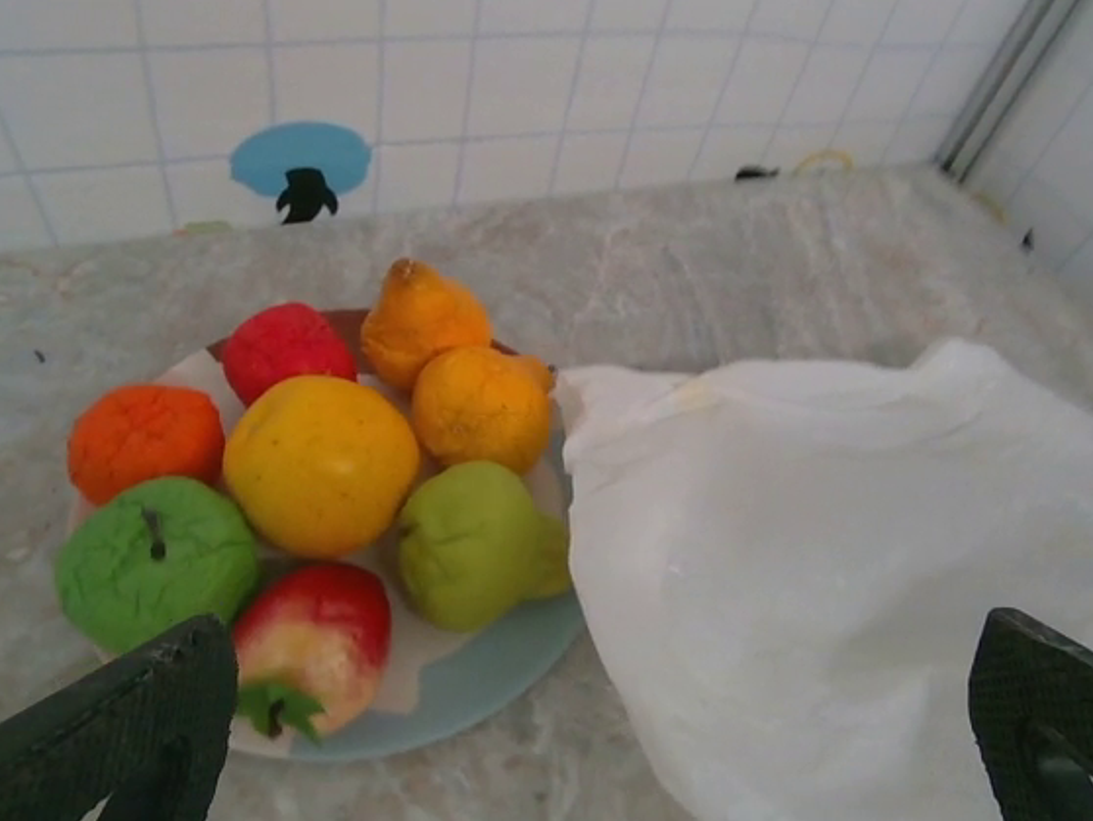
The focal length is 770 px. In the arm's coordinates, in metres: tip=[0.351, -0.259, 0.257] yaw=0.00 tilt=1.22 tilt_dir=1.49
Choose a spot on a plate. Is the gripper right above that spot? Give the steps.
Plate: at (482, 671)
Going straight down, the gripper lands: below the image
Gap right in the image ≈ 0.001 m
Gap up in the image ≈ 0.094 m
Image right, in the arm's axes = (cos(yaw), sin(yaw)) = (cos(0.00), sin(0.00)) = (1.000, 0.000)
Image up, in the arm's axes = (-sin(yaw), cos(yaw)) = (0.000, 1.000)
Move = gap right * image right + gap up * image up = 0.001 * (1.000, 0.000) + 0.094 * (0.000, 1.000) = (0.001, 0.094) m
Goal = tip + move = (0.351, -0.259) + (0.001, 0.094) = (0.352, -0.165) m
Distance to move = sqrt(0.001^2 + 0.094^2) = 0.094 m
Lined up (within 0.02 m)? 0.094 >= 0.02, so no
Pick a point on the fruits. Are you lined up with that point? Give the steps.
Fruits: at (326, 469)
Going straight down, the gripper lands: below the image
Gap right in the image ≈ -0.074 m
Gap up in the image ≈ 0.143 m
Image right, in the arm's axes = (cos(yaw), sin(yaw)) = (cos(0.00), sin(0.00)) = (1.000, 0.000)
Image up, in the arm's axes = (-sin(yaw), cos(yaw)) = (0.000, 1.000)
Move = gap right * image right + gap up * image up = -0.074 * (1.000, 0.000) + 0.143 * (0.000, 1.000) = (-0.074, 0.143) m
Goal = tip + move = (0.351, -0.259) + (-0.074, 0.143) = (0.277, -0.116) m
Distance to move = sqrt((-0.074)^2 + 0.143^2) = 0.161 m
Lined up (within 0.02 m)? 0.161 >= 0.02, so no
